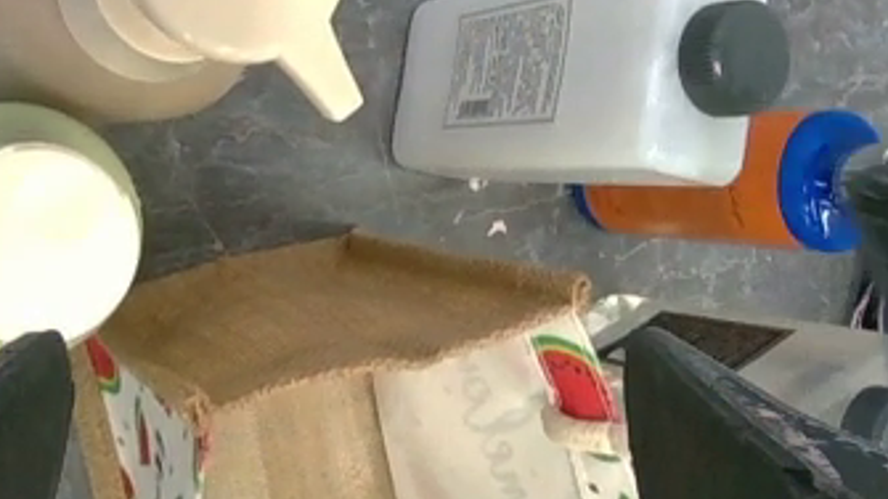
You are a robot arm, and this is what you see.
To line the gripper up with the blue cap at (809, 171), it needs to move 175 mm right.
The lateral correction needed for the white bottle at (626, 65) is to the right.
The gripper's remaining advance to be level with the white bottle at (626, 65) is 162 mm.
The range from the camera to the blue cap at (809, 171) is 390 mm.
